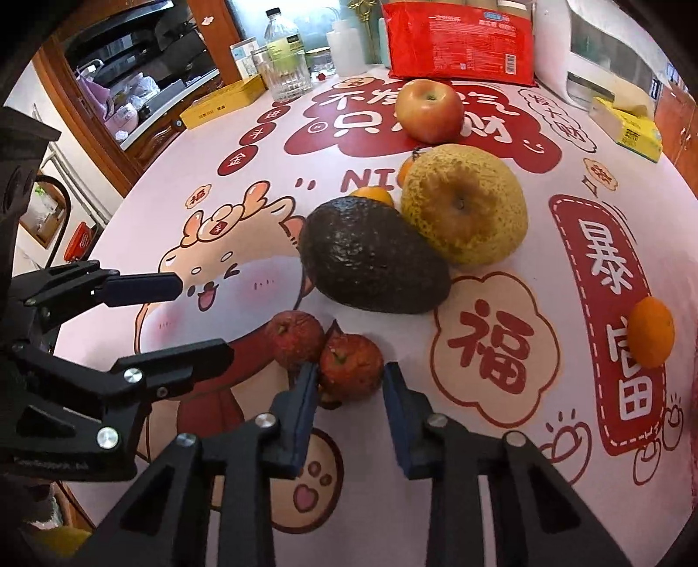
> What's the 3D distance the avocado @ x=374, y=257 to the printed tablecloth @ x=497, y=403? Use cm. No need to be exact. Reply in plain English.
Just about 10 cm.
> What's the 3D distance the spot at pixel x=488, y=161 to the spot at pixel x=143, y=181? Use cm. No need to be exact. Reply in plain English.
Just about 55 cm.
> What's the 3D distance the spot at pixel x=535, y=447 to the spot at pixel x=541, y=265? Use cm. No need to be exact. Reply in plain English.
Just about 13 cm.
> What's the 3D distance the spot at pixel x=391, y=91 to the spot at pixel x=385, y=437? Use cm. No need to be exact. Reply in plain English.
Just about 42 cm.
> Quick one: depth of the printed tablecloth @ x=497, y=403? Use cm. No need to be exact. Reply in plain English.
I'd estimate 11 cm.
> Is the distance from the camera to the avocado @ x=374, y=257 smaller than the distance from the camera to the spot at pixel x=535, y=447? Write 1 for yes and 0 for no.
0
